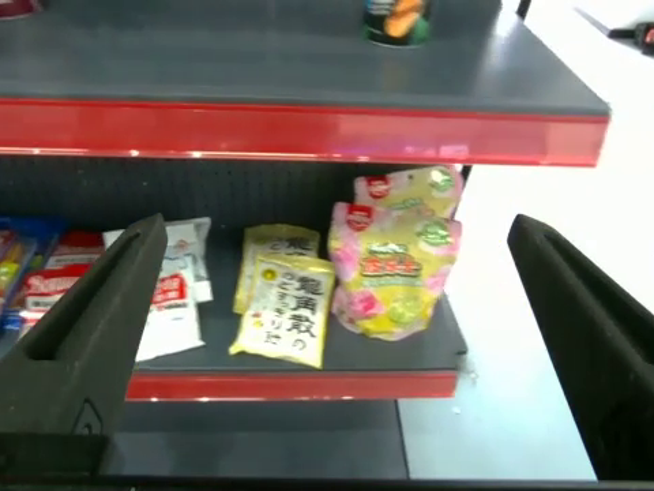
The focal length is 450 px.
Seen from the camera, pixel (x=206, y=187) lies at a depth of 0.775 m.
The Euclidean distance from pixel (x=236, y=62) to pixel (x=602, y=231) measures 1.726 m.
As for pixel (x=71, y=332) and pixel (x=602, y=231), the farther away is pixel (x=602, y=231).
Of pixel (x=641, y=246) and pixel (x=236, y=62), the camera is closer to pixel (x=236, y=62).
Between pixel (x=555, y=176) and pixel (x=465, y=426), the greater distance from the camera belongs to pixel (x=555, y=176).
